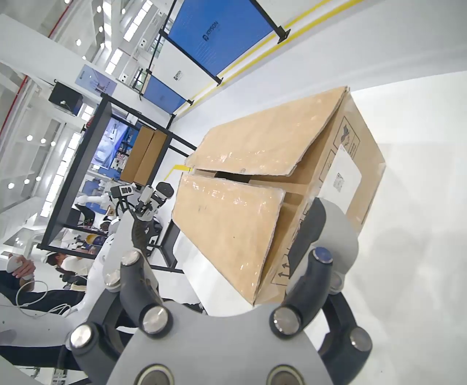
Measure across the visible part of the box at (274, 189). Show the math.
Actual size ≈ 27.0 cm
Opposite edges: (202, 253), (360, 115)
Size in pixels = √((360 − 202)² + (253 − 115)²) = 210 px
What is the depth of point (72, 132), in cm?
407.5
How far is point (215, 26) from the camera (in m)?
1.945
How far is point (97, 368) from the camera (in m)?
0.052
